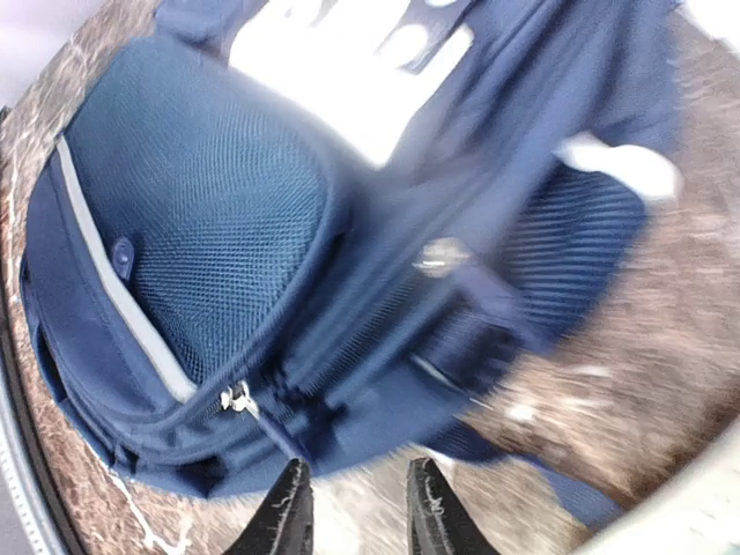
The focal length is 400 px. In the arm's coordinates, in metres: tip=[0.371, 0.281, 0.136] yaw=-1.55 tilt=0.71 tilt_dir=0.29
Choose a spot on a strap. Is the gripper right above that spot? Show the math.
Strap: at (458, 442)
Spot straight below the gripper: (394, 442)
Gap right in the picture ~ 0.026 m
Gap up in the picture ~ -0.012 m
Picture right, in the arm's axes = (cos(yaw), sin(yaw)) = (cos(-1.55), sin(-1.55)) = (0.021, -1.000)
Picture up, in the arm's axes = (-sin(yaw), cos(yaw)) = (1.000, 0.021)
Move = gap right * picture right + gap up * picture up = 0.026 * (0.021, -1.000) + (-0.012) * (1.000, 0.021) = (-0.011, -0.026) m
New position = tip + move = (0.371, 0.281) + (-0.011, -0.026) = (0.360, 0.255) m
Length of the move = sqrt((-0.011)**2 + (-0.026)**2) = 0.028 m
Lined up (within 0.02 m)? 0.028 >= 0.02, so no
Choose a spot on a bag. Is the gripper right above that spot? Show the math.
Bag: at (258, 289)
Spot straight below the gripper: (394, 442)
Gap right in the picture ~ -0.041 m
Gap up in the picture ~ 0.056 m
Picture right, in the arm's axes = (cos(yaw), sin(yaw)) = (cos(-1.55), sin(-1.55)) = (0.021, -1.000)
Picture up, in the arm's axes = (-sin(yaw), cos(yaw)) = (1.000, 0.021)
Move = gap right * picture right + gap up * picture up = -0.041 * (0.021, -1.000) + 0.056 * (1.000, 0.021) = (0.055, 0.042) m
New position = tip + move = (0.371, 0.281) + (0.055, 0.042) = (0.426, 0.323) m
Length of the move = sqrt(0.055**2 + 0.042**2) = 0.069 m
Lined up (within 0.02 m)? 0.069 >= 0.02, so no
